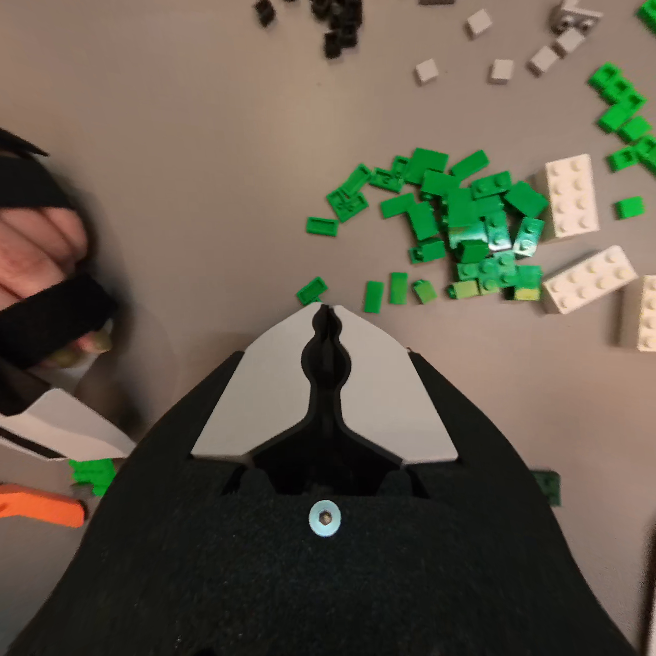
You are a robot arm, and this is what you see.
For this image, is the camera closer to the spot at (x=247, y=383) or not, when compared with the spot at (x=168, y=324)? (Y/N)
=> Y
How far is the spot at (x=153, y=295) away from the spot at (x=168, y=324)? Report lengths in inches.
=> 0.8
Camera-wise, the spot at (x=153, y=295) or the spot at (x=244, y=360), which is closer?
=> spot at (x=244, y=360)
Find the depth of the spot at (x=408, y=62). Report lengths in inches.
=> 5.2
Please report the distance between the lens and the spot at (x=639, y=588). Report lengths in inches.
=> 5.3
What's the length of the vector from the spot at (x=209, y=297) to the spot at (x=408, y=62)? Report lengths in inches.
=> 6.1
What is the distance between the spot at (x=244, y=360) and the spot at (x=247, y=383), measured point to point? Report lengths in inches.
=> 0.4
